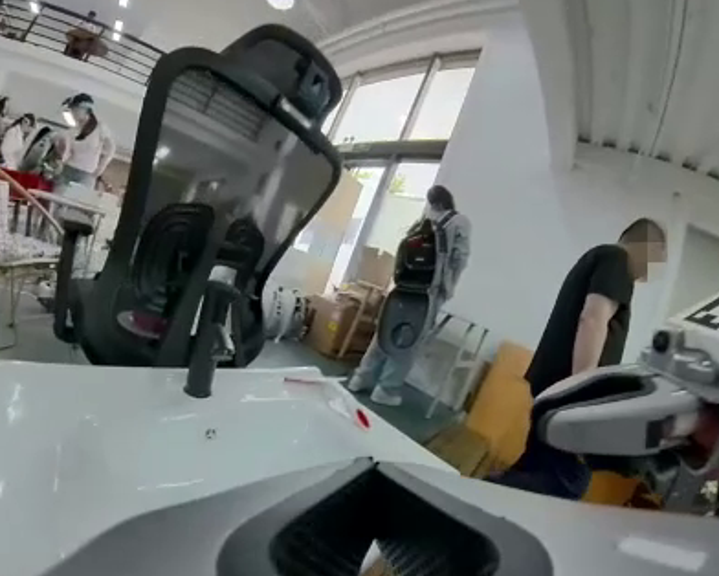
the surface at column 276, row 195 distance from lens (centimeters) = 67
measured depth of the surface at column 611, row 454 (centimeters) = 11
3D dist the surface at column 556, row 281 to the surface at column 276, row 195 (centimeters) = 224
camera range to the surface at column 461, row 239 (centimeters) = 168
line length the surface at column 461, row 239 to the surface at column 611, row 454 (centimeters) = 168
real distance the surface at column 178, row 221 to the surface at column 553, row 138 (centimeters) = 257
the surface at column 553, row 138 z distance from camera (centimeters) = 185
